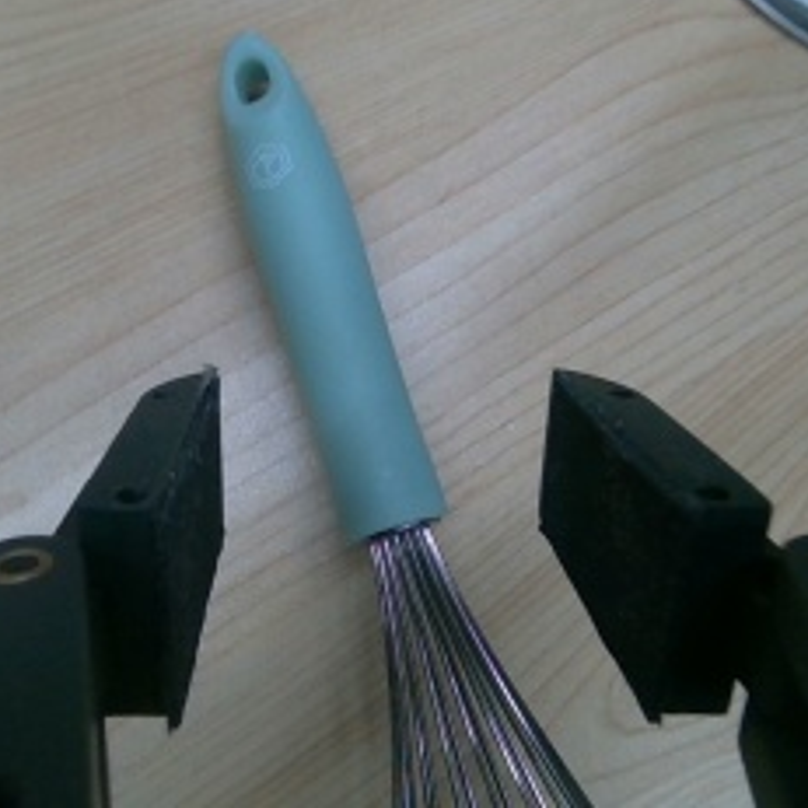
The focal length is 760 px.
Starting above the whisk at (470, 746), does the gripper need to move right in the image to reach the teal handle at (292, 187)?
no

Seen from the camera, is the motion right or left when the hand shifts sideways from where the teal handle at (292, 187) is to where the whisk at (470, 746) is?
right

To crop the teal handle at (292, 187) out of the photo while keeping the whisk at (470, 746), which edge should you trim from: bottom or top?
top

